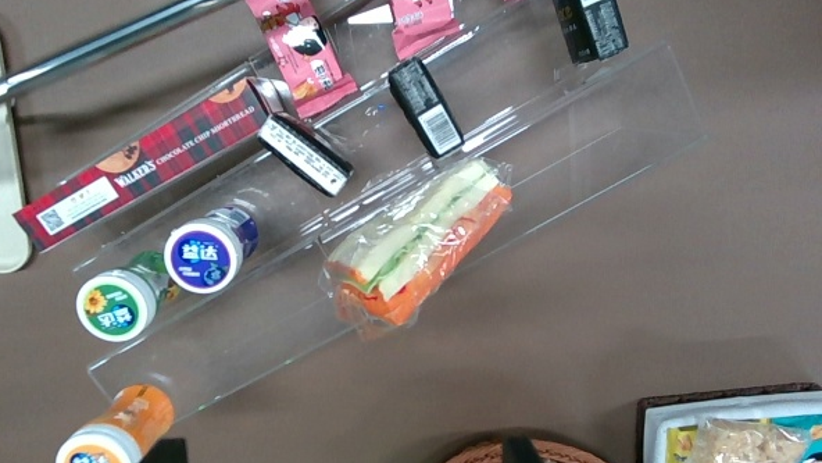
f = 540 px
**I'm the arm. In my wrist camera, how far is the shelved sandwich seen at <421, 239> above or below where I'm pointing? Use m.**
up 0.041

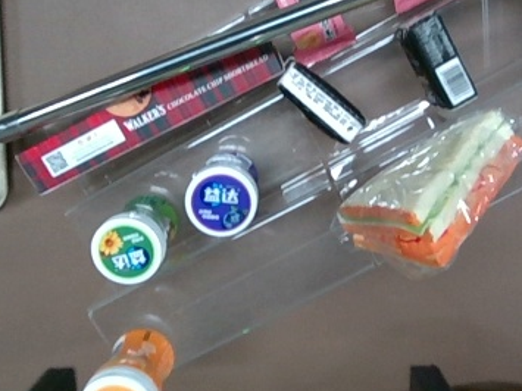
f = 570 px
**I'm the arm. In my wrist camera, how far is the wrapped triangular sandwich seen at <434, 199> above or below where I'm pointing? Use m.**
up 0.014

